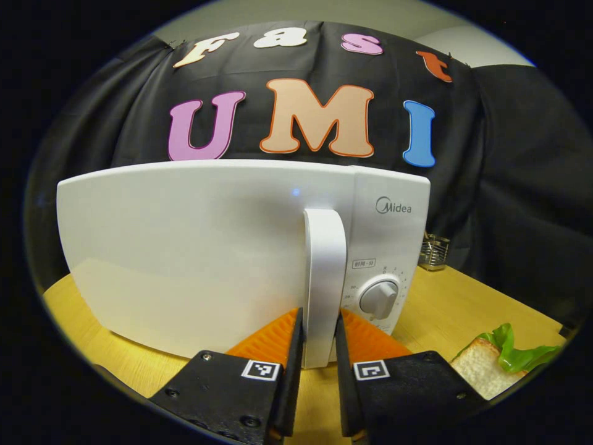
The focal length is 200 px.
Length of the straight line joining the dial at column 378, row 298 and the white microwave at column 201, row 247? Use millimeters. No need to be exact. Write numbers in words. one hundred forty-two millimetres
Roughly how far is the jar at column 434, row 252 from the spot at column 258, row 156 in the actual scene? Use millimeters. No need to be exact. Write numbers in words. six hundred four millimetres
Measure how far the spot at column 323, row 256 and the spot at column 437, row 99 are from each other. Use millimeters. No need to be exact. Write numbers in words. eight hundred seventy-five millimetres
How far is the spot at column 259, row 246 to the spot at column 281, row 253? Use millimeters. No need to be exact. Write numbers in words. fifteen millimetres
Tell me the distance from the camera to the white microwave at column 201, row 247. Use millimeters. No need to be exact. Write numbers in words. one hundred twenty-three millimetres
